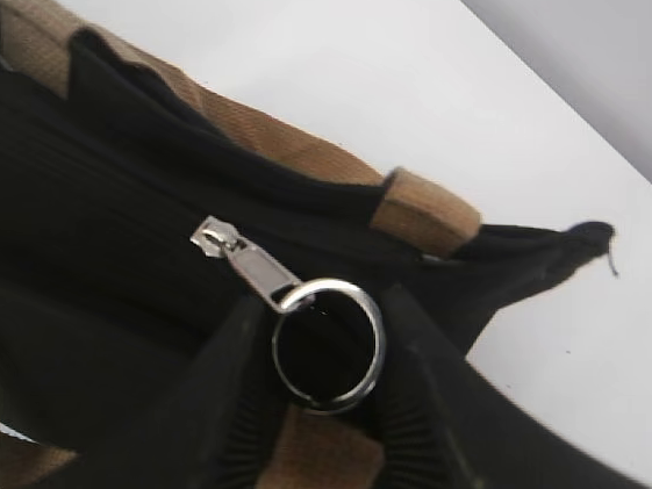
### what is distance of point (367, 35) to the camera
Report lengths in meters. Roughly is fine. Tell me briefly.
The camera is separated from point (367, 35) by 0.38 meters.

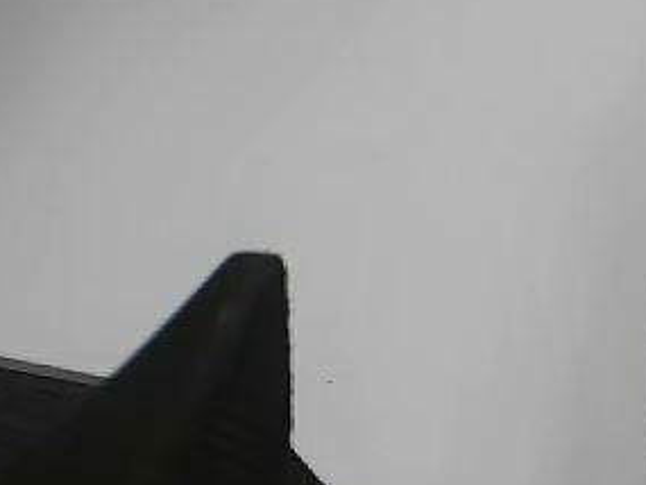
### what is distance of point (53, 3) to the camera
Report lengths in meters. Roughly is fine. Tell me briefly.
The camera is separated from point (53, 3) by 0.45 meters.

